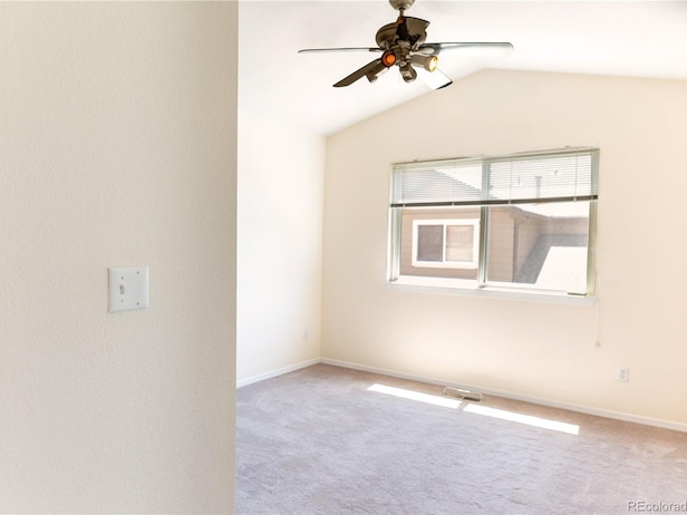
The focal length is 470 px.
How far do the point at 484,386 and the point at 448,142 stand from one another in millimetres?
2215

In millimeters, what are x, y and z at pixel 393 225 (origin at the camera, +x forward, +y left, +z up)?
(4685, -499, 320)

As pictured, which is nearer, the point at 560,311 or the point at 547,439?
the point at 547,439

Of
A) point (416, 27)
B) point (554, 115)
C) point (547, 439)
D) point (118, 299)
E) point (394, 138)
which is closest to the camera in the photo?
point (118, 299)

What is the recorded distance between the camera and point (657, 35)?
2600mm

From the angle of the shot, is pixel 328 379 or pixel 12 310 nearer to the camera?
pixel 12 310

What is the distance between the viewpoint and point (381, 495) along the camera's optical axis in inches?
93.4

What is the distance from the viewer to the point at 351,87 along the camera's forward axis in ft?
12.8

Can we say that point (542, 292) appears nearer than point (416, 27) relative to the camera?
No

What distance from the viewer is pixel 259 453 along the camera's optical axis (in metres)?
2.82

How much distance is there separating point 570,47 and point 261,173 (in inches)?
104

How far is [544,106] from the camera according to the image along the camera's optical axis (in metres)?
3.80

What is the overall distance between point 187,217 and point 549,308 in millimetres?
3421

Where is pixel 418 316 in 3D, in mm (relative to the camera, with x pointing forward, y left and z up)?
(4459, -720, -560)

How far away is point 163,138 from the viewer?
1.08 metres

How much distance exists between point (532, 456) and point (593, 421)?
93 centimetres

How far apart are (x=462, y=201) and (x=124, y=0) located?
3.63 meters

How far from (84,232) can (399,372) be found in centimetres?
395

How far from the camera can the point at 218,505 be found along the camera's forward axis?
123cm

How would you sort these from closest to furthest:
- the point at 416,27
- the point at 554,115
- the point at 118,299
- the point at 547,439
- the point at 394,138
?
1. the point at 118,299
2. the point at 416,27
3. the point at 547,439
4. the point at 554,115
5. the point at 394,138

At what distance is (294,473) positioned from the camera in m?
2.58

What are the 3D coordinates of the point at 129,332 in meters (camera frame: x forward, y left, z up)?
(1.04, 0.48, -0.17)

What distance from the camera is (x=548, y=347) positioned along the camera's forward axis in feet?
12.5
